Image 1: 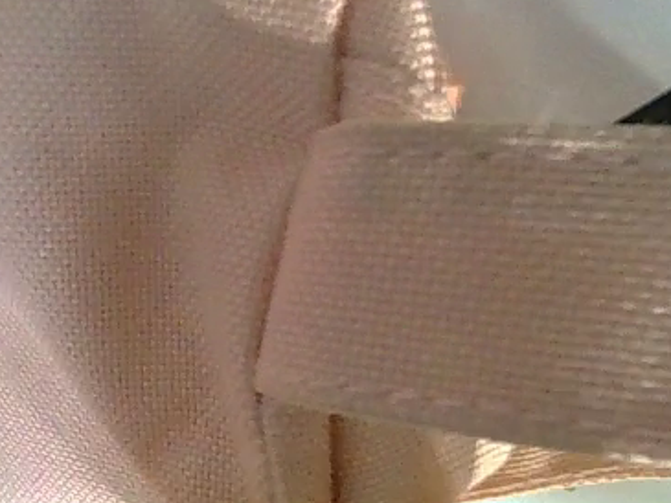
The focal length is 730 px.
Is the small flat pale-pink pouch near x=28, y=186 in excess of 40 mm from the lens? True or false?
true
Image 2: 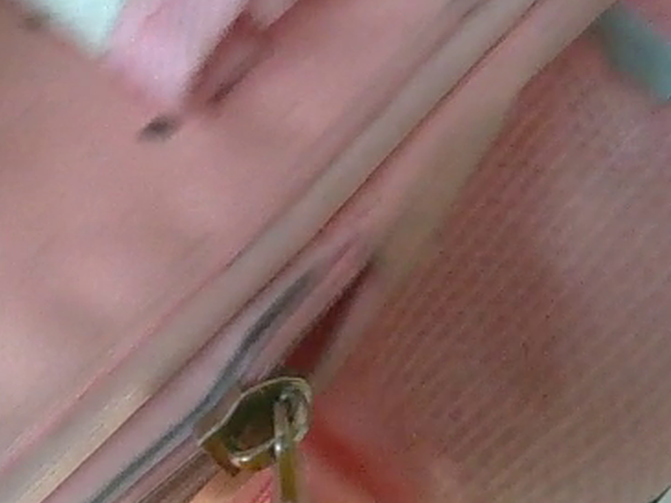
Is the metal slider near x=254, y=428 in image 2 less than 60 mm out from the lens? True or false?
false
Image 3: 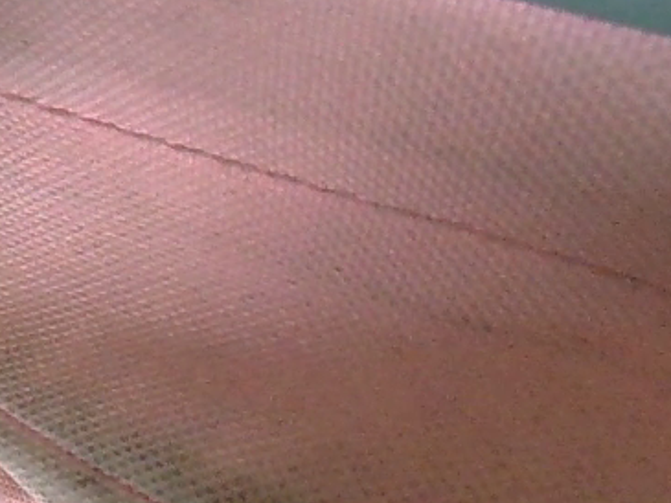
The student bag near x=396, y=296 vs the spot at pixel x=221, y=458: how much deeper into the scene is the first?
21 mm
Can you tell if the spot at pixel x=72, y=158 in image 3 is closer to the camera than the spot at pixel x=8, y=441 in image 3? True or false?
false
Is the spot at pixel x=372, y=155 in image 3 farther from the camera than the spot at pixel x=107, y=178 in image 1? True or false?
true
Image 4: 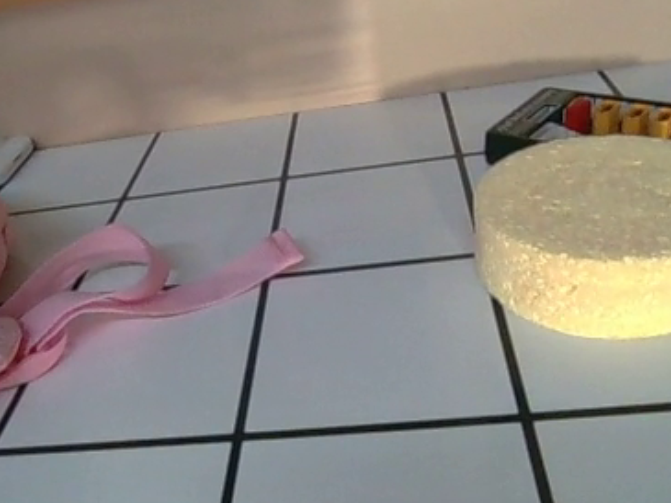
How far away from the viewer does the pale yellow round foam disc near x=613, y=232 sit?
271 mm
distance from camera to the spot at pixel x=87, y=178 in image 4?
468 mm
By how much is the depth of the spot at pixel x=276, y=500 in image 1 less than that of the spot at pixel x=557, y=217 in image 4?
199 mm
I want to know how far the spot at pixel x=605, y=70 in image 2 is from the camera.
118 mm
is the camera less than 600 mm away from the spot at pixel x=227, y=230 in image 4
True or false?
true
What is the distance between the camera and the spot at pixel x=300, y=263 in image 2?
93 mm
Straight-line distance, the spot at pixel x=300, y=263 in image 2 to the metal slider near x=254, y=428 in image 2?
22 mm
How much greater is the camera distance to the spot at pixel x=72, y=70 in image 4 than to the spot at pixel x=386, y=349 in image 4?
208 mm
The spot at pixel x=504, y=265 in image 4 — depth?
287 mm
